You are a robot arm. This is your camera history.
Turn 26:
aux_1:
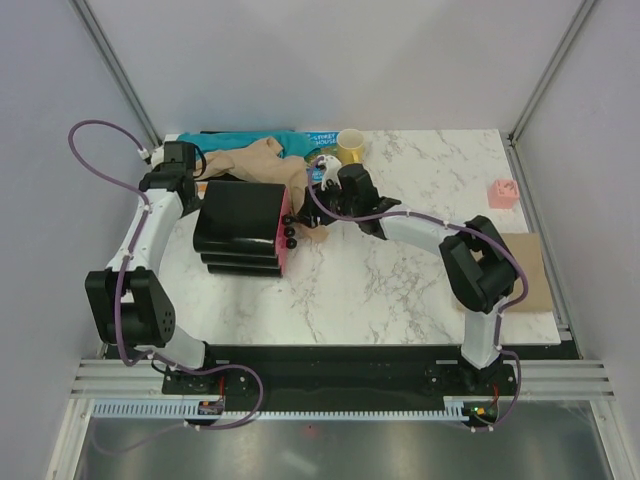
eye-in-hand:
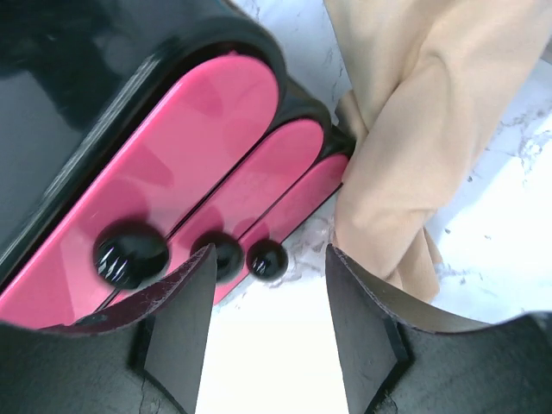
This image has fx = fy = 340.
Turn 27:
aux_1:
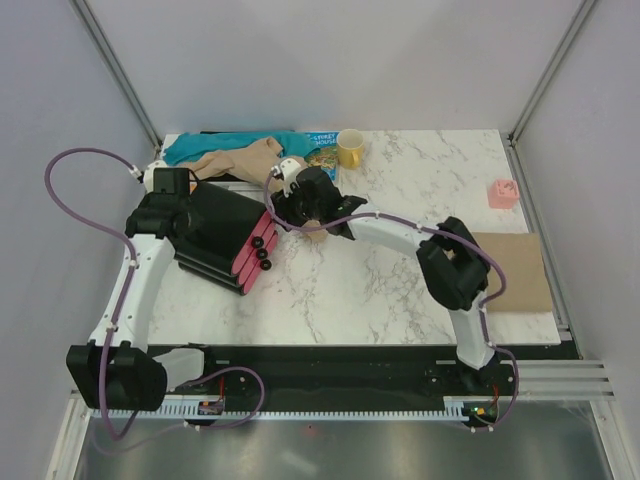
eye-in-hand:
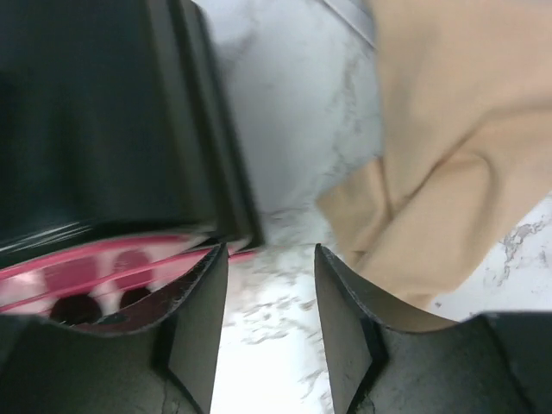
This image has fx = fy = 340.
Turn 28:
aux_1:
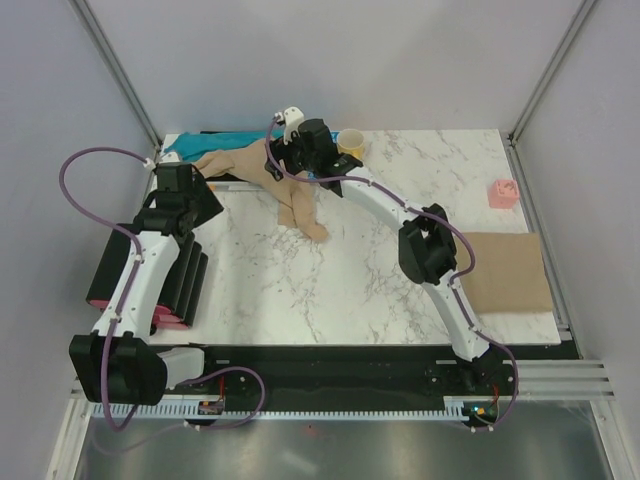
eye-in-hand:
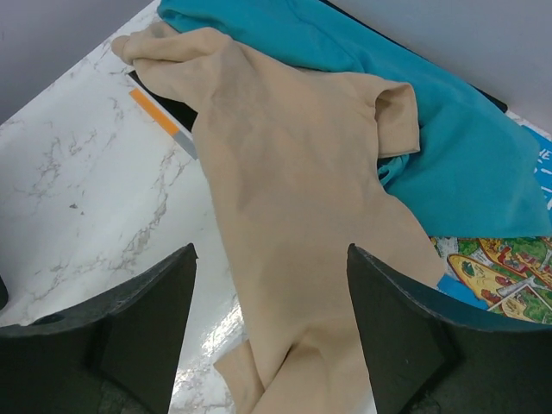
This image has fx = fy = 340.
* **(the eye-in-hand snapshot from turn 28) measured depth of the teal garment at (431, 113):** 0.27 meters
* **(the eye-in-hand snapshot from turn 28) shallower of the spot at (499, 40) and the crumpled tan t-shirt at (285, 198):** the crumpled tan t-shirt at (285, 198)
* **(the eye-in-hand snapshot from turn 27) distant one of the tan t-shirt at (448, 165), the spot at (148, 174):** the tan t-shirt at (448, 165)
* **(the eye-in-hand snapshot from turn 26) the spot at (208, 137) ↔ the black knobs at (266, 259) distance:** 0.12 meters
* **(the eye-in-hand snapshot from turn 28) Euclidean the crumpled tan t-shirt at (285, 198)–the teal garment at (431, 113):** 0.14 meters
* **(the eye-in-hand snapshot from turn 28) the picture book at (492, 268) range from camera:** 0.26 meters
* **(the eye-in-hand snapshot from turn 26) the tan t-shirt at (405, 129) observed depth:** 0.19 meters
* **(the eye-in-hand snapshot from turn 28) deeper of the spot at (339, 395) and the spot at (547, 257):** the spot at (547, 257)
